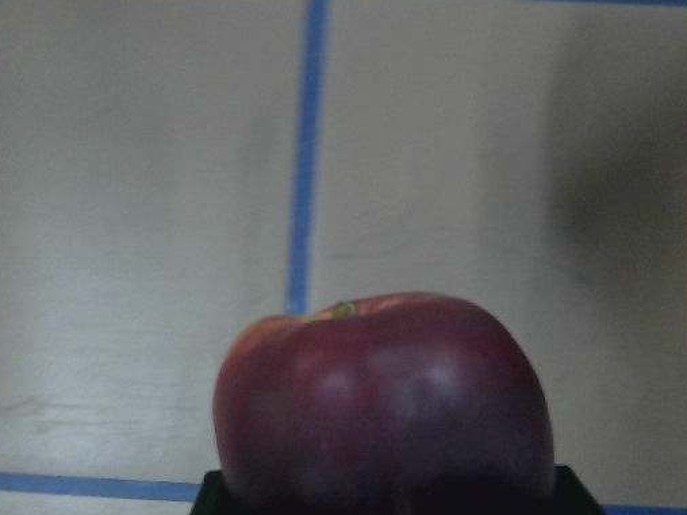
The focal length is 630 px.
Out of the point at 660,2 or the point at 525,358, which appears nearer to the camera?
the point at 525,358

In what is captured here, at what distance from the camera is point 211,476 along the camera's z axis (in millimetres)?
166

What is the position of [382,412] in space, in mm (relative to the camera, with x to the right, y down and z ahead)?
(9, 35, 140)

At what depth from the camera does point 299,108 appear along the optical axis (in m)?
0.278

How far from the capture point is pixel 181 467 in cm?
30.4

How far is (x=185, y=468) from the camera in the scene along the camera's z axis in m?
0.305

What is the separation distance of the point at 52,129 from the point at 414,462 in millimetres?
230

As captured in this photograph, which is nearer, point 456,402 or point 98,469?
point 456,402

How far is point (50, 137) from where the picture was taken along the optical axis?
0.928 ft

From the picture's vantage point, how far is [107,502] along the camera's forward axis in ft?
1.012

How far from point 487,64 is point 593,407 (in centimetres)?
16.5

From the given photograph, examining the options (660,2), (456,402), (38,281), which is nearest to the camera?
(456,402)

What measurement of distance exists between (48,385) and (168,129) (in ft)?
0.449

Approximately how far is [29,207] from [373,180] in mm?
159

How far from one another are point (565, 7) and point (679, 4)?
0.156ft

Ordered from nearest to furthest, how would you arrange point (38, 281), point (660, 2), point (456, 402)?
point (456, 402) < point (660, 2) < point (38, 281)

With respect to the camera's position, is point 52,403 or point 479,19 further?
point 52,403

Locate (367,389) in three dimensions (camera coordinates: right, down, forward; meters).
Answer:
(0.005, 0.030, 0.142)

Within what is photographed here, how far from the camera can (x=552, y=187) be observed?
0.919ft

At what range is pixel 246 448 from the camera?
5.80 inches

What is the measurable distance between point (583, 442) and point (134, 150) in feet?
0.817

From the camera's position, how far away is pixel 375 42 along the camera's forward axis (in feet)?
0.895

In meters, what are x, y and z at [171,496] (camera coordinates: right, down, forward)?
(-0.085, 0.118, 0.307)
